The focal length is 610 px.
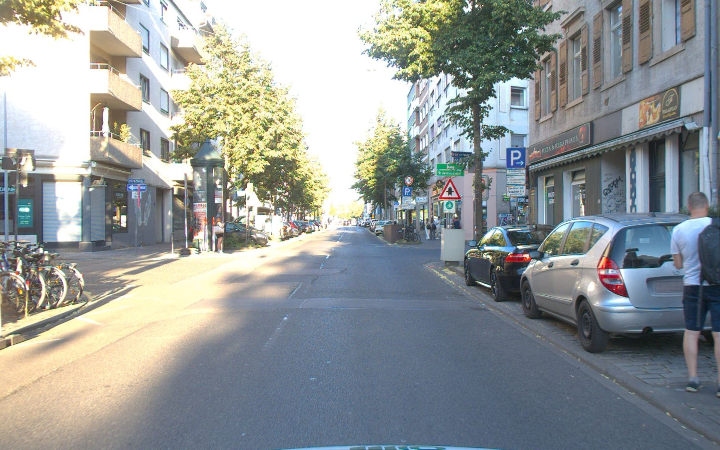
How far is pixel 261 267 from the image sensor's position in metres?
20.1

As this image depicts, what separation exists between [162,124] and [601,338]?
35813 millimetres

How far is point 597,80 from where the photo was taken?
58.3ft

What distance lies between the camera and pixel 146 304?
456 inches

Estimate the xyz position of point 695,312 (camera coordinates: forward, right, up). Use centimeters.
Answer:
(551, 300, -79)

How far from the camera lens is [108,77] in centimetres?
2808

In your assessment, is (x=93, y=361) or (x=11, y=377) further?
(x=93, y=361)

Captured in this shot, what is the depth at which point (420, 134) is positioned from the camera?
62.5 m

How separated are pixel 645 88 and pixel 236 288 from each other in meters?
11.0

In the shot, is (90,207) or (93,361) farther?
(90,207)

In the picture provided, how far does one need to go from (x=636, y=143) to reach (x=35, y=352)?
44.4 feet

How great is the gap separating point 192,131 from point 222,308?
2507 centimetres

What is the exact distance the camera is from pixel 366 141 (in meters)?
67.6

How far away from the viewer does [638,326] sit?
6.76 metres

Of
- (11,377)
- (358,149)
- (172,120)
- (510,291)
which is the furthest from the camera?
(358,149)

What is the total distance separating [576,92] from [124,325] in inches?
637

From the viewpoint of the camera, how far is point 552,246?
916cm

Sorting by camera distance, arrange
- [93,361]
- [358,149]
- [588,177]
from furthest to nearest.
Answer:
[358,149]
[588,177]
[93,361]

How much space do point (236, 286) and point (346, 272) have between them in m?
5.03

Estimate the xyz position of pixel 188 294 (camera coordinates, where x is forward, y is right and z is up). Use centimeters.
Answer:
(1294, -379, -148)

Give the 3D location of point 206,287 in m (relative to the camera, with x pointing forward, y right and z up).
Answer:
(14.36, -3.79, -1.49)

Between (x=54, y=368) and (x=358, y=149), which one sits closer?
(x=54, y=368)

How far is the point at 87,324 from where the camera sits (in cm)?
946
